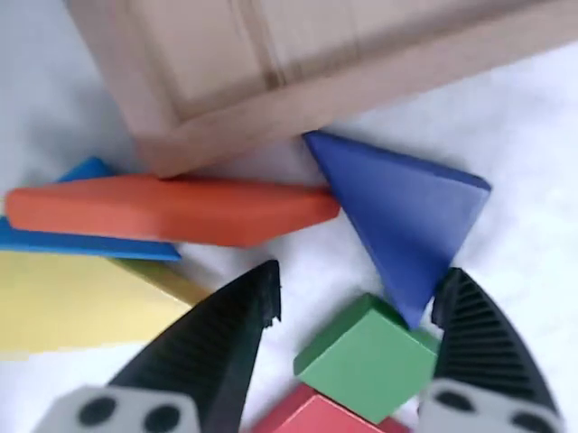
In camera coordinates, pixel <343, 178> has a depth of 3.8 inches.
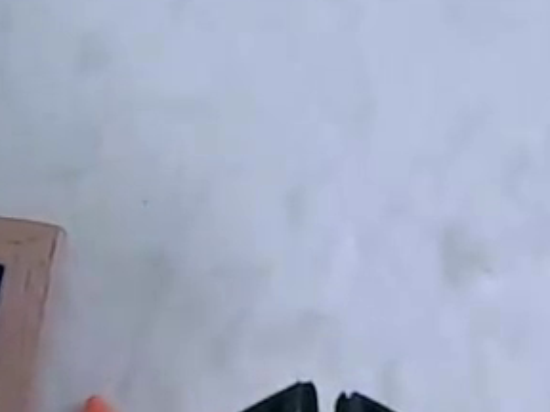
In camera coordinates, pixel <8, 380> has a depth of 6.6 inches.
